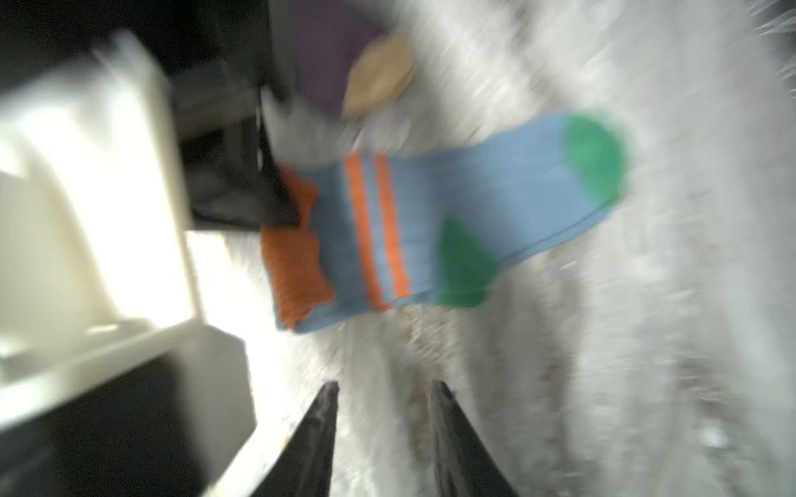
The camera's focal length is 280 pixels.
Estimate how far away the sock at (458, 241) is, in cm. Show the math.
Real size ~ 10.9 cm
Opposite edges: (440, 151), (471, 306)
Size in the image = sqrt((471 - 440)**2 + (306 - 151)**2) = 158 px
Distance from the camera = focal length * real size / size in the image = 280 * 10.9 / 158 = 19.3 cm
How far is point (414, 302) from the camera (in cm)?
19.0
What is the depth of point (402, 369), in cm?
18.2
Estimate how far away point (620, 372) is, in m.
0.214
